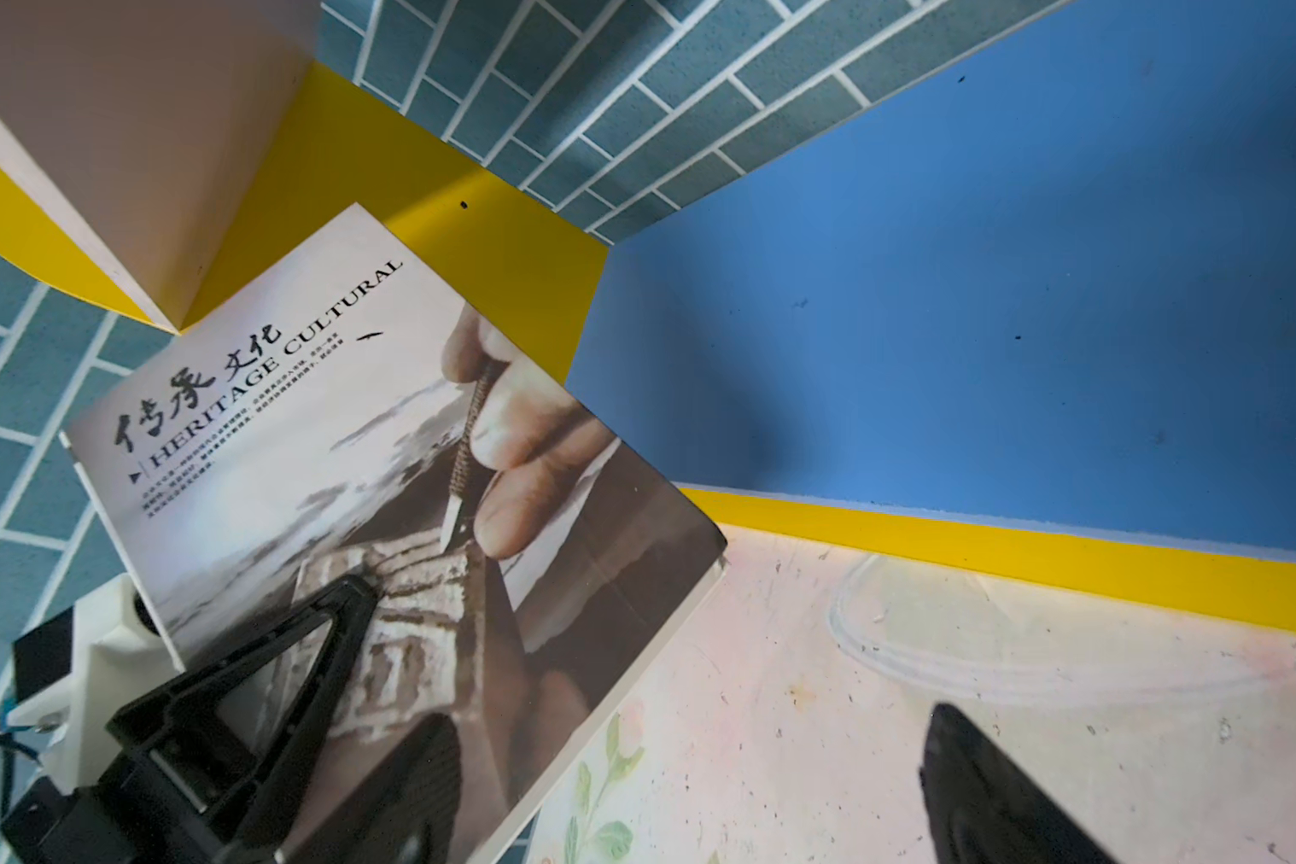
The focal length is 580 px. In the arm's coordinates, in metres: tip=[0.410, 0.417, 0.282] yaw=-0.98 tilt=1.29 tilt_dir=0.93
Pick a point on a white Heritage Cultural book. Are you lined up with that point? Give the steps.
White Heritage Cultural book: pixel (379, 449)
Spot straight below the gripper: (1184, 823)
Gap right in the picture ≈ -0.139 m
Gap up in the picture ≈ 0.111 m
Picture right, in the arm's axes = (cos(yaw), sin(yaw)) = (cos(-0.98), sin(-0.98)) = (0.557, -0.830)
Picture up, in the arm's axes = (-sin(yaw), cos(yaw)) = (0.830, 0.557)
Move = gap right × picture right + gap up × picture up = -0.139 × (0.557, -0.830) + 0.111 × (0.830, 0.557) = (0.015, 0.177) m
Target = tip + move = (0.410, 0.417) + (0.015, 0.177) = (0.425, 0.594) m
Distance to move = √(0.015² + 0.177²) = 0.178 m
Lined up (within 0.02 m)? 0.178 ≥ 0.02, so no
